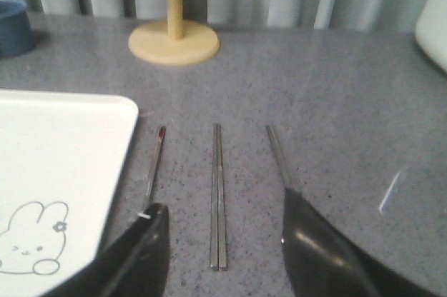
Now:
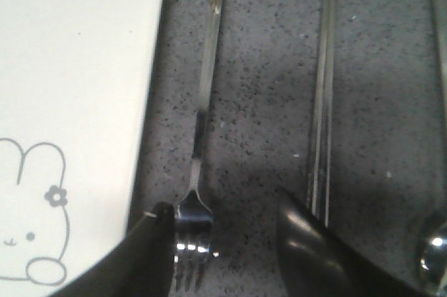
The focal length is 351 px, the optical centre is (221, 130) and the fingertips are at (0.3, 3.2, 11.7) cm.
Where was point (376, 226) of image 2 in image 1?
[255, 227]
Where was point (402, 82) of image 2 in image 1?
[259, 163]
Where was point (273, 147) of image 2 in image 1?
[191, 195]
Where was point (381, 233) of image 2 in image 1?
[258, 230]
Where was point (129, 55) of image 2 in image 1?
[112, 161]
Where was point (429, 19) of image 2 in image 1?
[268, 138]
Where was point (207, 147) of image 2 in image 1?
[153, 198]
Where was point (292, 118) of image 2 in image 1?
[202, 182]
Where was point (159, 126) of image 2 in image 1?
[125, 190]
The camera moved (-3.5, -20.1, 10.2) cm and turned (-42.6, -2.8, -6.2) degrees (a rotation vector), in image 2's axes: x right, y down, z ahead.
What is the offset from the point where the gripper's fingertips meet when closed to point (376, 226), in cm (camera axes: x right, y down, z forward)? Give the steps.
Match in image 1: (255, 227)
Lens distortion: small
Without the rotation = (255, 227) rotated by (42.6, 2.8, 6.2) degrees = (281, -45)
Disparity in y = -45 − 226 = -271 px
Pixels from centre = -45 − 130 = -175 px
Depth = (focal length × move down − pixels from centre × move ahead) / disparity = (351 × (-20.1) − (-175) × 10.2) / (-271) = (-7055.1 − (-1785)) / (-271) = -5270.1 / (-271) = 19.4 cm
Right of the camera = (x − centre x) × depth / focal length = (376 − 221) × 19.4 / 351 = 8.6 cm
Down from the camera = (y − centre y) × depth / focal length = (226 − 130) × 19.4 / 351 = 5.3 cm
From the fingertips = (right, down, depth) − fingertips = (8.6, 5.3, 19.4) − (0.3, 3.2, 11.7) = (8.3, 2.1, 7.7) cm
Between the fingers? no
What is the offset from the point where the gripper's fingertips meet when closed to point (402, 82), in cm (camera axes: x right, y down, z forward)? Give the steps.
Match in image 1: (259, 163)
Lens distortion: small
Without the rotation = (259, 163) rotated by (42.6, 2.8, 6.2) degrees = (301, -130)
Disparity in y = -130 − 82 = -212 px
Pixels from centre = -130 − 130 = -260 px
Depth = (focal length × move down − pixels from centre × move ahead) / disparity = (351 × (-20.1) − (-260) × 10.2) / (-212) = (-7055.1 − (-2652)) / (-212) = -4403.1 / (-212) = 20.8 cm
Right of the camera = (x − centre x) × depth / focal length = (402 − 221) × 20.8 / 351 = 10.7 cm
Down from the camera = (y − centre y) × depth / focal length = (82 − 130) × 20.8 / 351 = -2.8 cm
From the fingertips = (right, down, depth) − fingertips = (10.7, -2.8, 20.8) − (0.3, 3.2, 11.7) = (10.4, -6.0, 9.1) cm
Between the fingers? no
